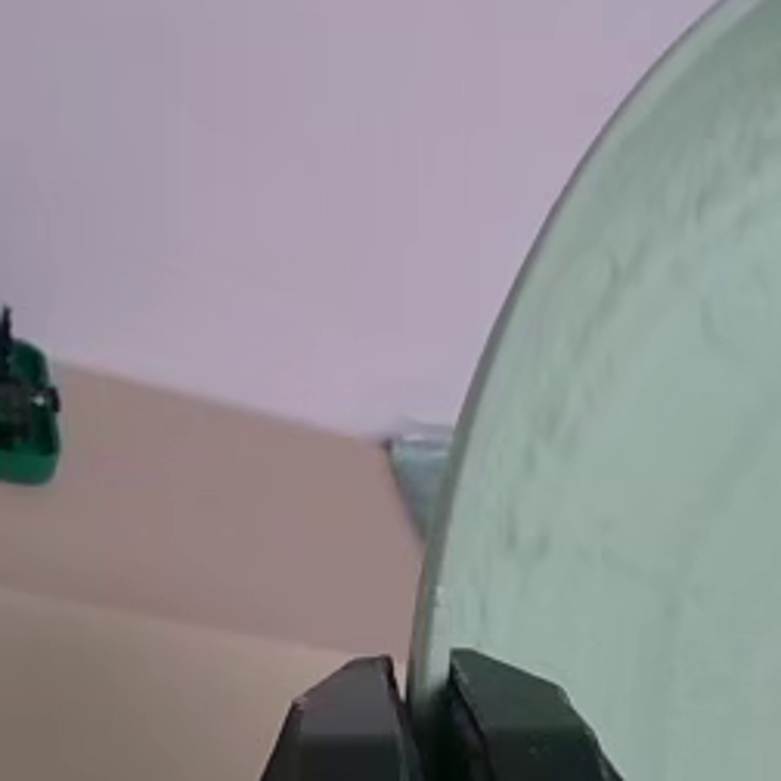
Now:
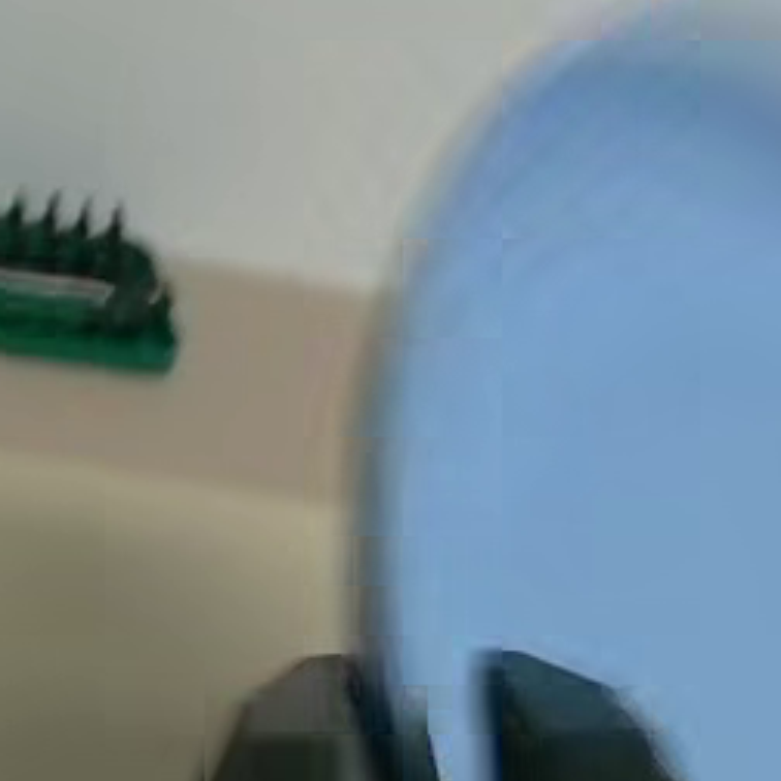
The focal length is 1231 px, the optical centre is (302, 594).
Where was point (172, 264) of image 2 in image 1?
[56, 370]
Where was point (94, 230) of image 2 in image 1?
out of view
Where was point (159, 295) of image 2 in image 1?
[46, 399]
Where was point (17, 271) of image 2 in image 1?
out of view
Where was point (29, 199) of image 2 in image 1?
out of view
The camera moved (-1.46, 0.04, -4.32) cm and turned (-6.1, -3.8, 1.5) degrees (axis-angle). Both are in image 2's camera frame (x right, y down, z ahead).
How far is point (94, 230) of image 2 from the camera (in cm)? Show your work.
Same point in image 1: out of view, so can't triangulate
Depth: about 62.2 cm
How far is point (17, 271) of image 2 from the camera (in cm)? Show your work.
Same point in image 1: out of view, so can't triangulate
Depth: about 54.8 cm
